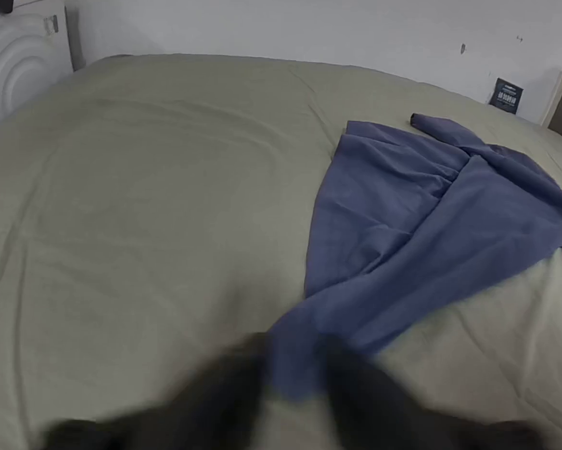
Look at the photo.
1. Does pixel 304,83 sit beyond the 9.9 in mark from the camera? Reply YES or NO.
YES
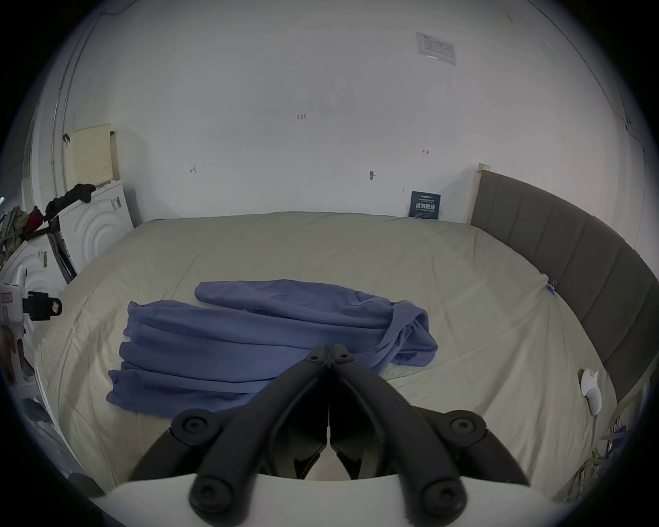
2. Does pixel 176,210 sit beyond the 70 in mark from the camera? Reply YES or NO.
NO
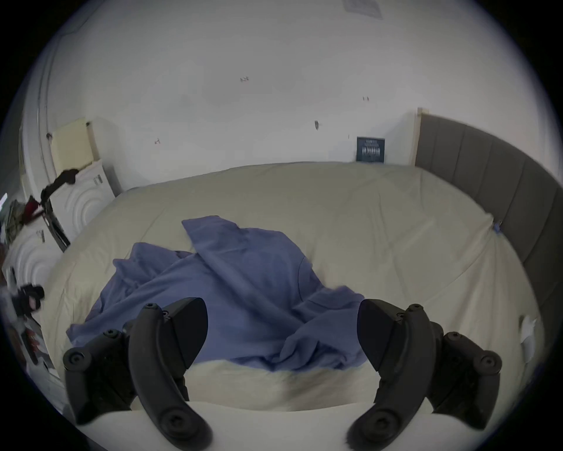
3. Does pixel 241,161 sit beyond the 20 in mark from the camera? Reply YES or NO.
YES
